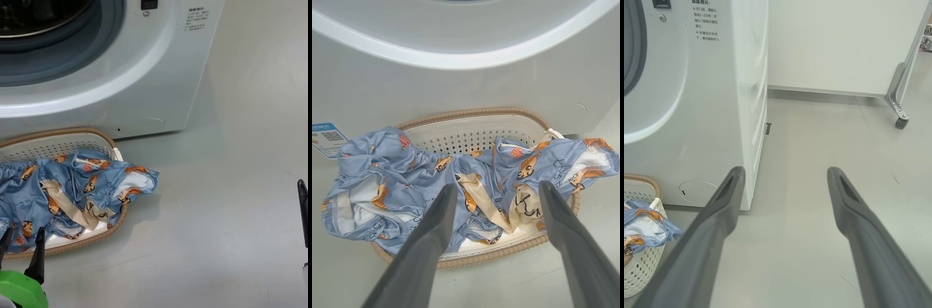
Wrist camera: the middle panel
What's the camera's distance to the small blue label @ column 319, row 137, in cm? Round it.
Approximately 40 centimetres.

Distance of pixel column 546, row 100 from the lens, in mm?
Approximately 358 millimetres.

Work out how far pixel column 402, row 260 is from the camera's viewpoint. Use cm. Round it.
Approximately 7 centimetres.

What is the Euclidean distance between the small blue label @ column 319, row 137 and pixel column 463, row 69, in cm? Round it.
Approximately 28 centimetres.

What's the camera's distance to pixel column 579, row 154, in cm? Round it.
Approximately 26 centimetres.

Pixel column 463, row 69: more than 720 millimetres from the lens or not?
No.

